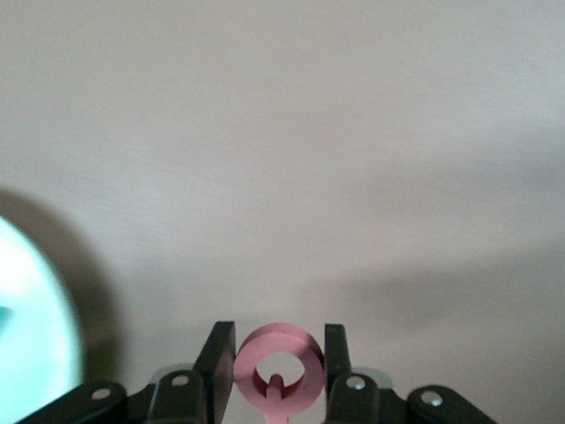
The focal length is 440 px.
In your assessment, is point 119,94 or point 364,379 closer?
point 364,379

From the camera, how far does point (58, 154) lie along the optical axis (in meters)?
0.264

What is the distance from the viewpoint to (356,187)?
0.243 metres

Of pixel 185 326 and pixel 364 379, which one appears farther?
pixel 185 326

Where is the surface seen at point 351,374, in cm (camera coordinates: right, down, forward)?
(1.9, 4.5, 12.1)

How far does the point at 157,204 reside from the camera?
0.258 m

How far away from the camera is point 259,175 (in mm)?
250

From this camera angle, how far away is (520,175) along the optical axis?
0.232 metres

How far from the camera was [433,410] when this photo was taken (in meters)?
0.104

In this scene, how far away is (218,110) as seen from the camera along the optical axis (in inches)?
9.88

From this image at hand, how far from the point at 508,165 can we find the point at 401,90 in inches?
2.86

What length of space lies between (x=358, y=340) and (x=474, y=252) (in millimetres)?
82

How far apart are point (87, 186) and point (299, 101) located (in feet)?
0.442

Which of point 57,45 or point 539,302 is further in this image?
point 57,45

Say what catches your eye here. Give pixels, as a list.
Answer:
- small pink-red letter (278, 374)

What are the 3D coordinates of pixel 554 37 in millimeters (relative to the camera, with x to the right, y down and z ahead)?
(150, -96, 226)

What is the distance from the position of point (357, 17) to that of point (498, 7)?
0.256ft

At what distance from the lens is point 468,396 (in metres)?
0.241
